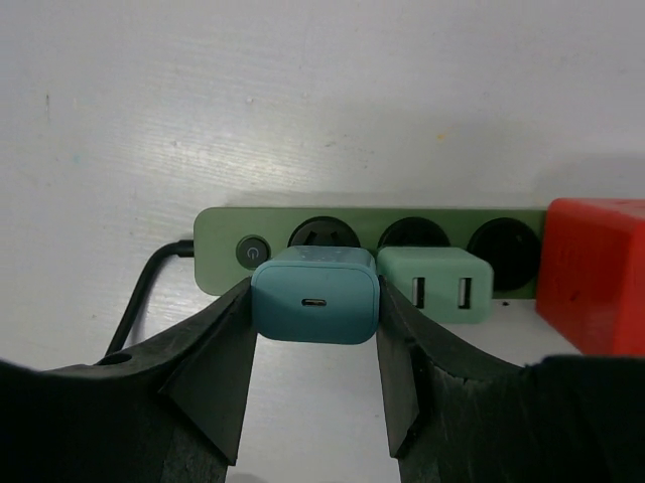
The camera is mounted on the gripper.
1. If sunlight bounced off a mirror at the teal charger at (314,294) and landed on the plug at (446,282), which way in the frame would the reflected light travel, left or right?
right
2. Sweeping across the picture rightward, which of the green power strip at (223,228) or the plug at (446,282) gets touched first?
the green power strip
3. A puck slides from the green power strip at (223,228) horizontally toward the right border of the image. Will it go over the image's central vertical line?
yes
